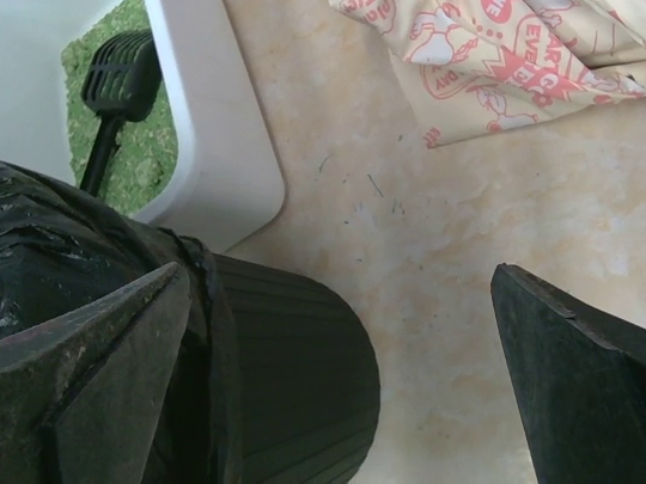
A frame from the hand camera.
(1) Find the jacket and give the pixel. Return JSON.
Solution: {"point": null}
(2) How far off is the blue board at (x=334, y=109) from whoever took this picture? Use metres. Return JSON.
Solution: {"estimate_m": null}
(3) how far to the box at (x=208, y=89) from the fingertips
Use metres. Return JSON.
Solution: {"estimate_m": 0.280}
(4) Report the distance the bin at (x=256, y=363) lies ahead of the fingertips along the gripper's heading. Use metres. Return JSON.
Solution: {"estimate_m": 0.023}
